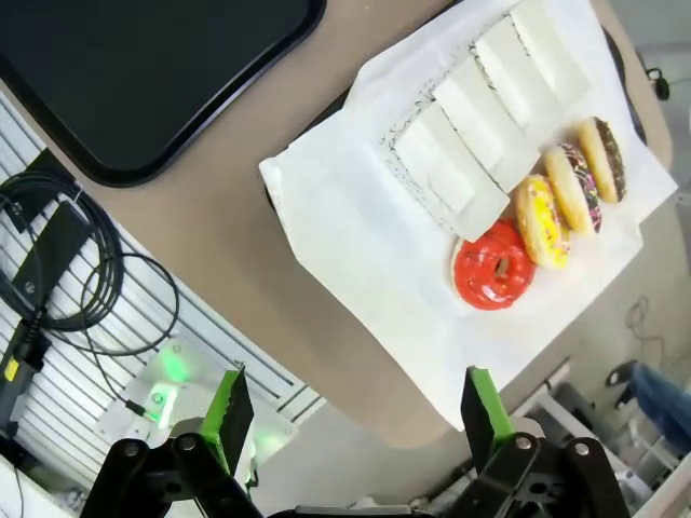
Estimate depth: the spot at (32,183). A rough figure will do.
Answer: It's roughly 0.38 m from the lens.
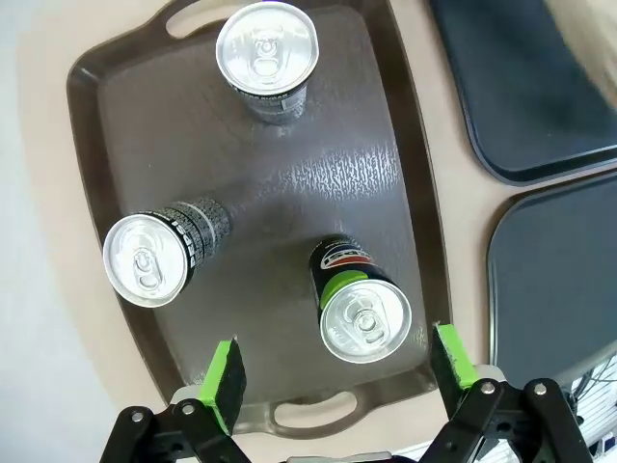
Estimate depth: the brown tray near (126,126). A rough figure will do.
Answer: It's roughly 0.27 m from the lens.
